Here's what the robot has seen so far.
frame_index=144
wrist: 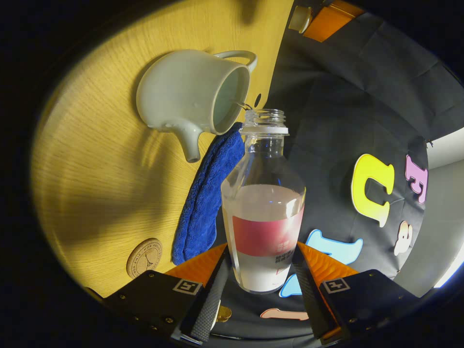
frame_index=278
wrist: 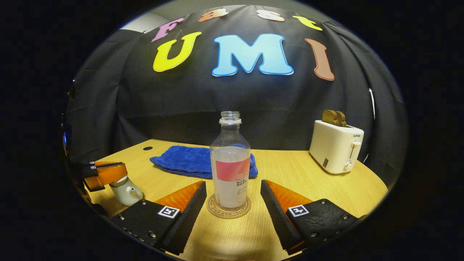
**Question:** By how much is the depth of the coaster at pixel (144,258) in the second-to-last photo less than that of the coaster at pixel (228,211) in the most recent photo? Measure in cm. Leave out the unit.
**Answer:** 5.1

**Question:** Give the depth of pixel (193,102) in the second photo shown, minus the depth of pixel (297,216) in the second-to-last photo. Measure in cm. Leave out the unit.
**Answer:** 42.3

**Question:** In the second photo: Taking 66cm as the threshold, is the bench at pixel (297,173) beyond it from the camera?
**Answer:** nope

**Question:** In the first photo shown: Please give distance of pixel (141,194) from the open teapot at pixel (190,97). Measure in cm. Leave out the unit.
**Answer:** 9.7

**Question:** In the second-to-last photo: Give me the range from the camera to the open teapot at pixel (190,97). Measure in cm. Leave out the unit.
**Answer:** 6.1

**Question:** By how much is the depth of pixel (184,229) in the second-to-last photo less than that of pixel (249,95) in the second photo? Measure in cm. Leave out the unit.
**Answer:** 26.0

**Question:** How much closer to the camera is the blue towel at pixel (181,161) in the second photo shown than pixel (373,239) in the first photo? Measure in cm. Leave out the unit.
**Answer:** 7.8

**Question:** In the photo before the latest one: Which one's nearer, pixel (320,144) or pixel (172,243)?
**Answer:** pixel (172,243)

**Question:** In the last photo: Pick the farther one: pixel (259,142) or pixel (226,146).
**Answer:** pixel (259,142)

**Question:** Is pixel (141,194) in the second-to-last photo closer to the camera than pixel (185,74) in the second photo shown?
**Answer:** yep

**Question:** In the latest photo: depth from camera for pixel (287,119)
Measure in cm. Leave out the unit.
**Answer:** 44.9

